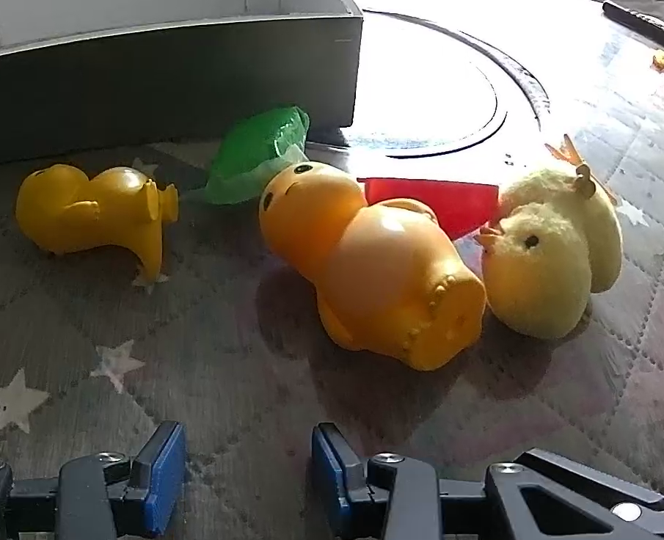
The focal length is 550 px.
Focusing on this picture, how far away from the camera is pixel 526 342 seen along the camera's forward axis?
21.5cm

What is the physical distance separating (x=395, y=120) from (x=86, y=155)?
186mm

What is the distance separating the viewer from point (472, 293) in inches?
6.70

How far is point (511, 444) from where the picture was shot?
181mm

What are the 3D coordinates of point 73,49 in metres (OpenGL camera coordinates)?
(-0.119, 0.108, -0.225)

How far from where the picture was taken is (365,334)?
6.97 inches

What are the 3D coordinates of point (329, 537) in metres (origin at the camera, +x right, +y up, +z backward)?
(0.001, -0.081, -0.152)

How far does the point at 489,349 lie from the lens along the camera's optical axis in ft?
0.69

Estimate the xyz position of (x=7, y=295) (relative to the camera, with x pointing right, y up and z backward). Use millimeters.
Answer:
(-135, -9, -200)

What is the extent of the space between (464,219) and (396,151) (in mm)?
104

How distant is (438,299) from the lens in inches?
6.22

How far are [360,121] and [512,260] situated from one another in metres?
0.17

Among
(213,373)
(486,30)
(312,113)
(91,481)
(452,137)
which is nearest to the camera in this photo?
(91,481)

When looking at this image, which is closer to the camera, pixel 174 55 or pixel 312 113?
pixel 174 55

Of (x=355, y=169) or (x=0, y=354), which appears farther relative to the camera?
(x=355, y=169)

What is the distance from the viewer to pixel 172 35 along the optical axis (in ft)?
0.78

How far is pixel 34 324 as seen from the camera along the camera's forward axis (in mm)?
192

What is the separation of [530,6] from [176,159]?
525 mm

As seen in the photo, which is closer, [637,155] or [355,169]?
[355,169]

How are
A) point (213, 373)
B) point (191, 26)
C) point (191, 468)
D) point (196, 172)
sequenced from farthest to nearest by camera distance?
point (196, 172), point (191, 26), point (213, 373), point (191, 468)

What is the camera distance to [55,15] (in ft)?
1.21

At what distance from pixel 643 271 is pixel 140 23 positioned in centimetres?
40.3

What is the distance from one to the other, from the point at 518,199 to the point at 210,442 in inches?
5.84
